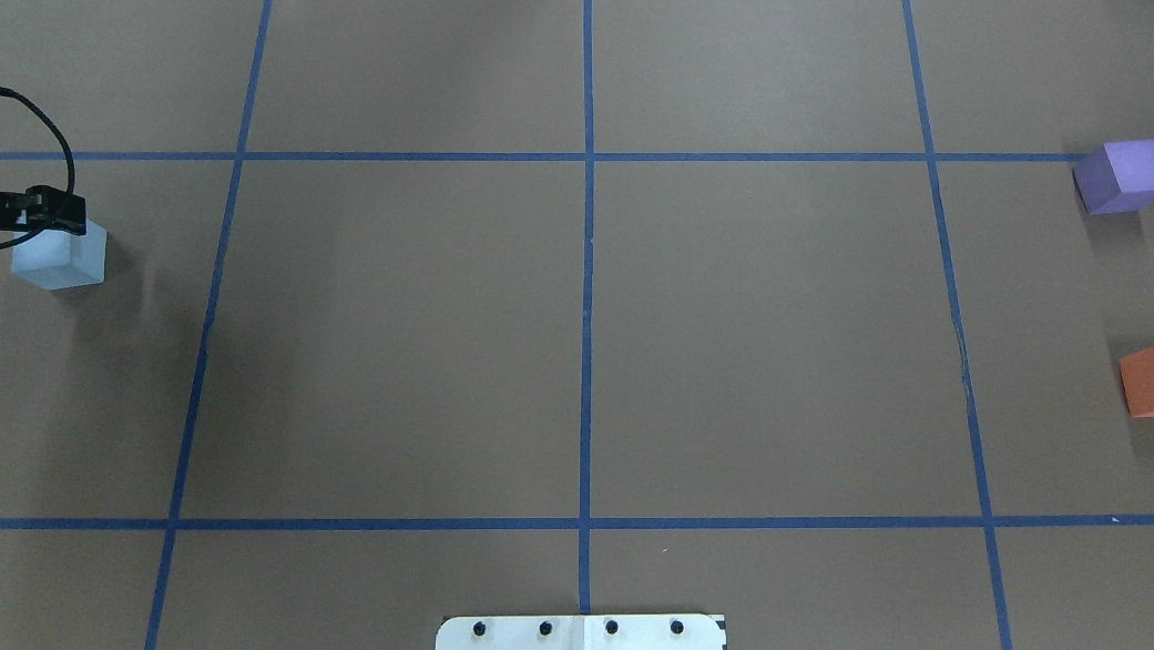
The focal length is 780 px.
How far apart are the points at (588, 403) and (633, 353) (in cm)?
7.1
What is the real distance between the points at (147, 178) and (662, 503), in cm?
68.0
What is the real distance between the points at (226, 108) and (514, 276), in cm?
40.7
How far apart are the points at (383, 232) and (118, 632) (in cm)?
44.8
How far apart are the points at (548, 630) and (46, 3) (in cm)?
95.8
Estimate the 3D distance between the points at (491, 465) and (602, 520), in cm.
12.3
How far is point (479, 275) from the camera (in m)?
0.849
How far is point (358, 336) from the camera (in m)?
0.824
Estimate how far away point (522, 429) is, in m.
0.790
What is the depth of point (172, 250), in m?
0.853
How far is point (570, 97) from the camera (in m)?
0.930
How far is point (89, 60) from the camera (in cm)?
93.7
